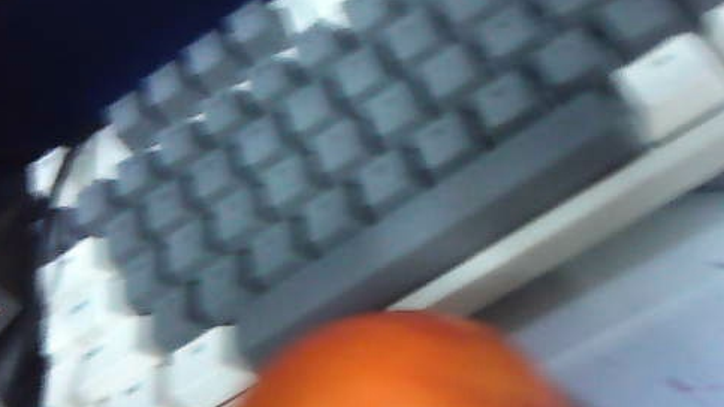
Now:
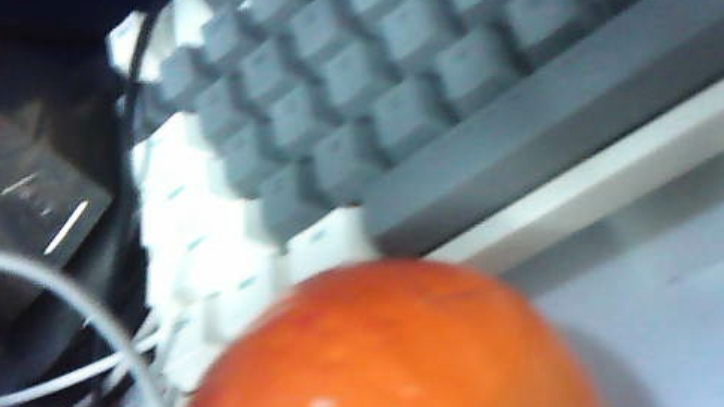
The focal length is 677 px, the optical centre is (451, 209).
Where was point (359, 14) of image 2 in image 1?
[249, 165]
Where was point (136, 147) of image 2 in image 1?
[49, 264]
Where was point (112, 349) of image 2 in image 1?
out of view
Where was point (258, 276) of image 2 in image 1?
[143, 383]
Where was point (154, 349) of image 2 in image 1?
out of view
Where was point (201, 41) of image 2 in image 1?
[115, 176]
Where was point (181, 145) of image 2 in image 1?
[88, 265]
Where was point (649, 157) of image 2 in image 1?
[458, 293]
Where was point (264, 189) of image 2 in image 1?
[156, 307]
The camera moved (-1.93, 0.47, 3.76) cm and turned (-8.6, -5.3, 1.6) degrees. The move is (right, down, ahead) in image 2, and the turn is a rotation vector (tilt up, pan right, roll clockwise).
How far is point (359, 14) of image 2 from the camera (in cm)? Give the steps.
Same point in image 1: (249, 165)
Lens distortion: small
With the camera's turn undone = (249, 165) rotated by (8.6, 5.3, -1.6) degrees = (310, 68)
Parallax in y = 68 - 14 = 54 px
Pixels from centre = 68 - 209 = -141 px
Depth = (focal length · move down - pixels from centre · move ahead) / parallax = (677 · 0.47 - (-141) · 3.76) / 54 = (318.19 - (-530.16)) / 54 = 848.35 / 54 = 15.7 cm
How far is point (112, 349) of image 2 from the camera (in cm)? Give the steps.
Same point in image 1: out of view, so can't triangulate
Estimated depth ≈ 20.6 cm
